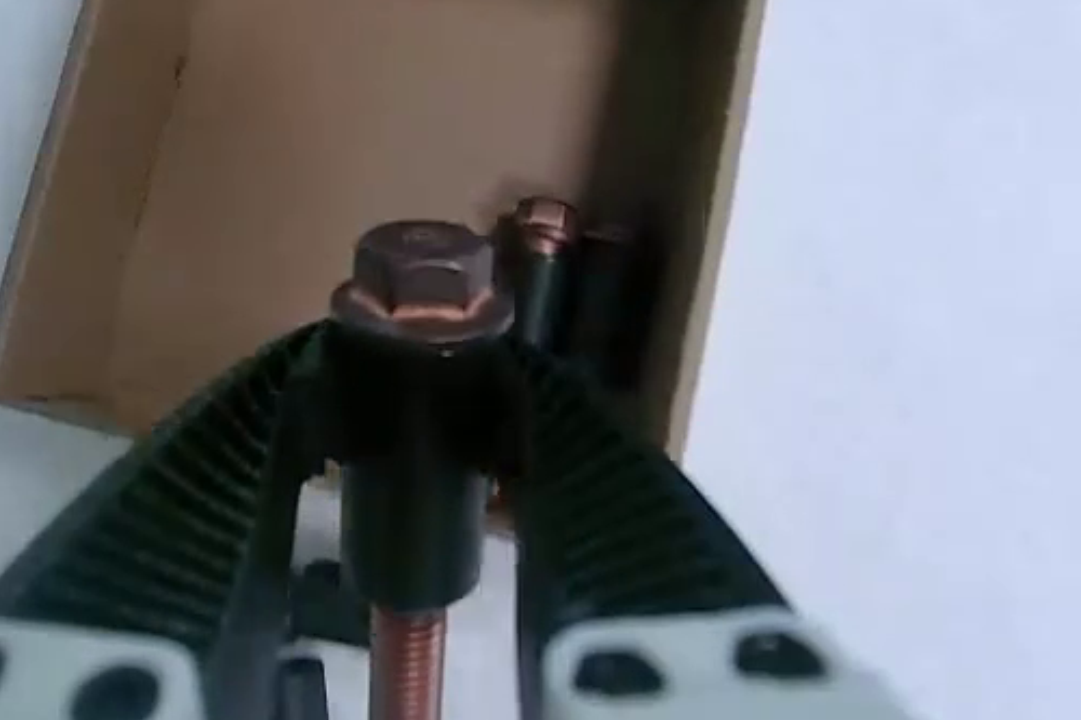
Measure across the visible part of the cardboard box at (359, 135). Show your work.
Actual size ≈ 15.5 cm
Edge pixels: (60, 83), (727, 200)
Size in the image = √((727 − 60)² + (200 − 83)²) = 677 px
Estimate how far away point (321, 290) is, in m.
0.26
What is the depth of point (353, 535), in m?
0.13
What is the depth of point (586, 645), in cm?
7.7
